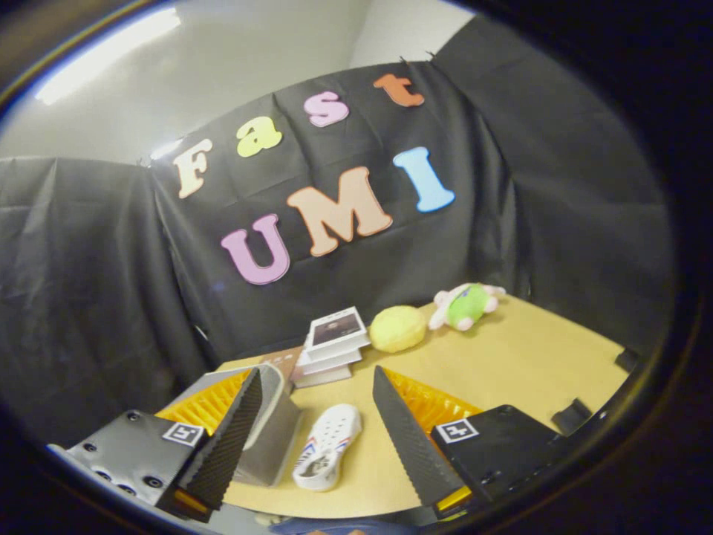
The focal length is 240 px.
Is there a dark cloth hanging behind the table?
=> Yes, a black cloth hangs behind the table.
Of the wooden table at (512, 365) and the white perforated clog-style shoe at (326, 448), which is a longer way from the camera?
=> the wooden table
From where this photo was taken, how far away is the yellow plush ball at (397, 328)? Roughly is fine.
=> approximately 64 centimeters
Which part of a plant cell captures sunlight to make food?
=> The chloroplast
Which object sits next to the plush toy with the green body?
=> A round yellow object sits next to it.
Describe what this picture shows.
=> A fisheye view shows two gripper fingers over a table holding a shoe, a grey box and soft toys, with colourful letters on a black curtain behind.
